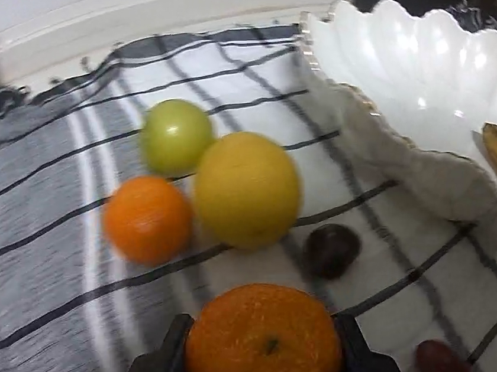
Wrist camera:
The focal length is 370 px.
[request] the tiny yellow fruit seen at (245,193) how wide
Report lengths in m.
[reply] 0.052 metres
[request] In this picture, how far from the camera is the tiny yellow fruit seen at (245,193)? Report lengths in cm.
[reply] About 16.2 centimetres.
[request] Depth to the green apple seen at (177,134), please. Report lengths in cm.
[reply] The depth is 19.5 centimetres.
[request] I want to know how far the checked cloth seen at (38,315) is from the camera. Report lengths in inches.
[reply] The camera is 6.4 inches from the checked cloth seen at (38,315).
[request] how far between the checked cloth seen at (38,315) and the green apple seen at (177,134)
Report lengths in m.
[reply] ~0.125 metres
